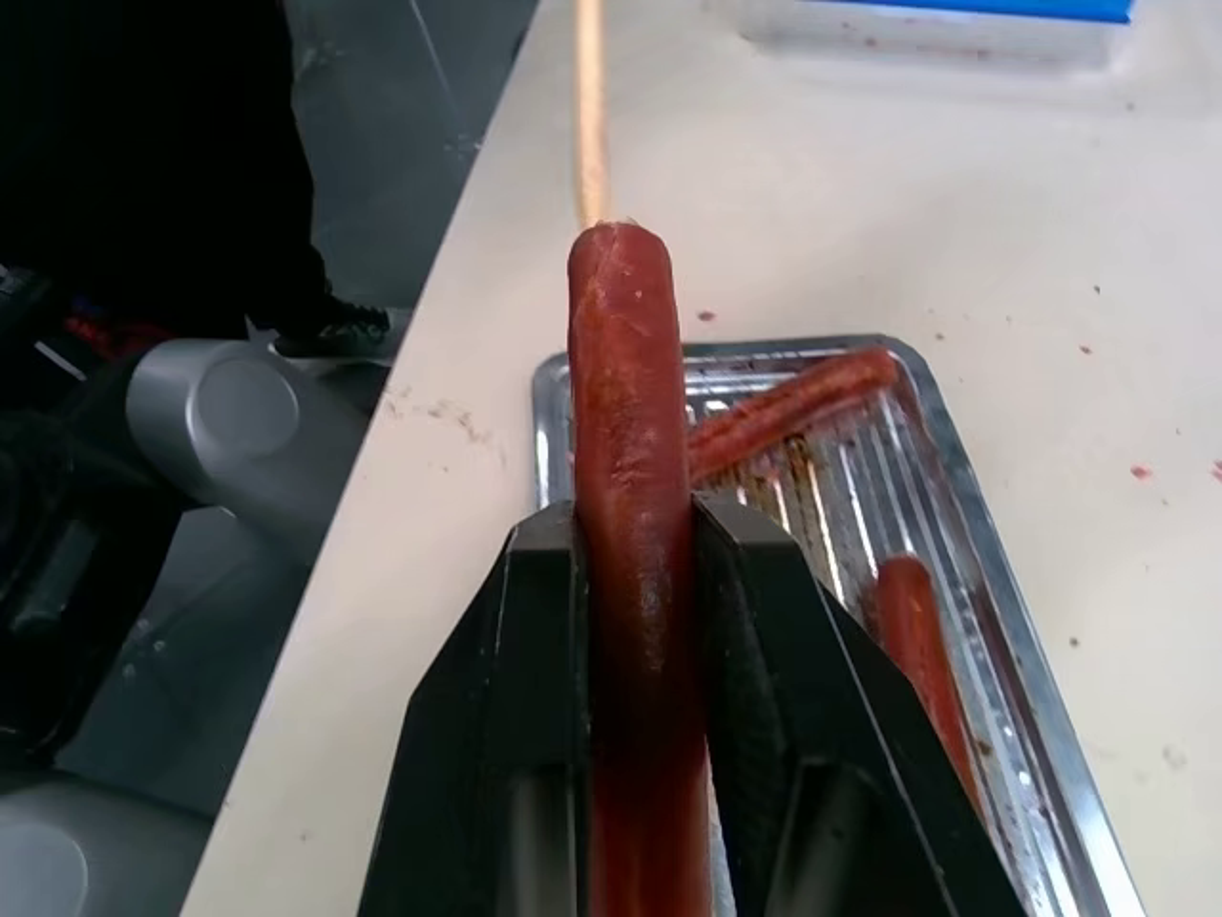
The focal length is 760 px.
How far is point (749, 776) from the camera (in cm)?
6.5
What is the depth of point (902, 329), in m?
0.277
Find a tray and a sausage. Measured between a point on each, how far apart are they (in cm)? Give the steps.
Tray: pixel (867, 488), depth ≈ 23.8 cm
Sausage: pixel (837, 383), depth ≈ 24.3 cm
Difference across the image ≈ 3.4 cm
Depth difference = 24.3 - 23.8 = 0.5 cm
Straight-line distance = √(difference across the image² + depth difference²) = √(3.4² + 0.5²) = 3.4 cm
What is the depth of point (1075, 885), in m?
0.179
